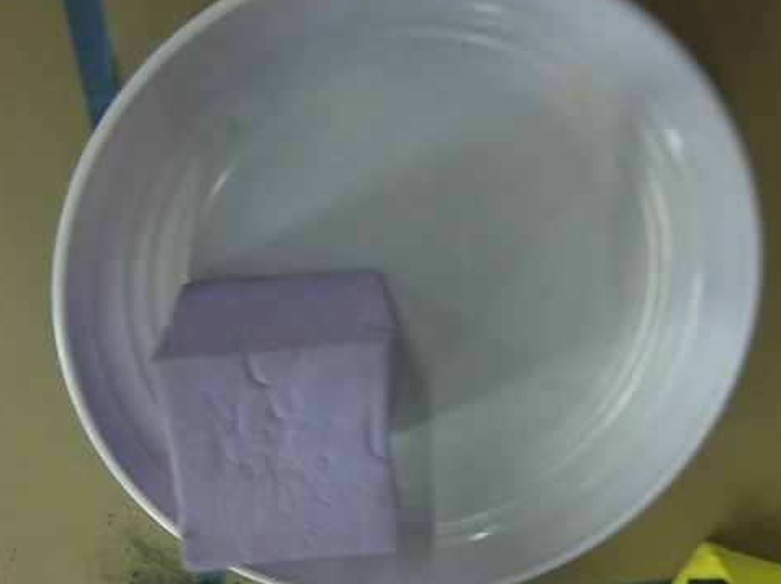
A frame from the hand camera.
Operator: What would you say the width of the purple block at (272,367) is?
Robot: 5.3 cm
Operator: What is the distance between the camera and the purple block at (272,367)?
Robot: 17.6 cm
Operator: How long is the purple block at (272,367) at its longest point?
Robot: 7.9 cm
